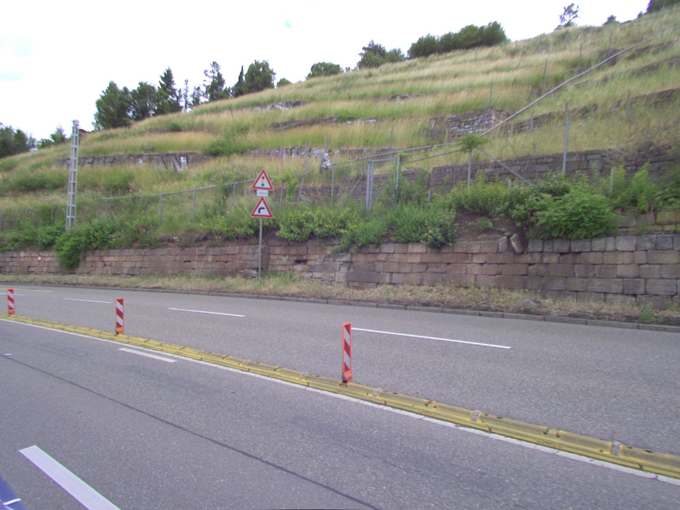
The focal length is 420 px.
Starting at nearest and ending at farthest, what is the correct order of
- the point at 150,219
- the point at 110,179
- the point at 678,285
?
1. the point at 678,285
2. the point at 150,219
3. the point at 110,179

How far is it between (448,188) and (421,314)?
20.3ft

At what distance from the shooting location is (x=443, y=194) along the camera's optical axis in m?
12.9

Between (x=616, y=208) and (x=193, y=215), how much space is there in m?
15.2

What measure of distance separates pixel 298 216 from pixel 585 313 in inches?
374

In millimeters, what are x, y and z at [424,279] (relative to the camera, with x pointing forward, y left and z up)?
(11788, -2308, -656)

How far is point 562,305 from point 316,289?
21.9ft

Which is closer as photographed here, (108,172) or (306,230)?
(306,230)

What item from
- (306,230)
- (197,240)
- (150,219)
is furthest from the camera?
(150,219)

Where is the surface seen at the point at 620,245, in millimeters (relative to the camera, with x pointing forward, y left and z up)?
(9096, -5752, 204)

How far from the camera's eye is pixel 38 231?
23399 millimetres

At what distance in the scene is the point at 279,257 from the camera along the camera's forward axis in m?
15.5

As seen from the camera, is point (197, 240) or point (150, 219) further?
point (150, 219)

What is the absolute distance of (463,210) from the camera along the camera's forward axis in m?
12.5

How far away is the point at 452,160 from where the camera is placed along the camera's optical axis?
15.5m

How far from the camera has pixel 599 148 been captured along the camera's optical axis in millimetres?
11976

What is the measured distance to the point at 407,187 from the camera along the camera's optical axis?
12.9 m

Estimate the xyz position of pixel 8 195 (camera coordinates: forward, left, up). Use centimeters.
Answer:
(3253, 2667, 465)

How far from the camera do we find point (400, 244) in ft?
40.5

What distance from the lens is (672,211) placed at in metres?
8.95

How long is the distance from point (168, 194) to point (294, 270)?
46.2 ft

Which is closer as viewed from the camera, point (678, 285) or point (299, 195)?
point (678, 285)

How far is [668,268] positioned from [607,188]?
7.17 feet
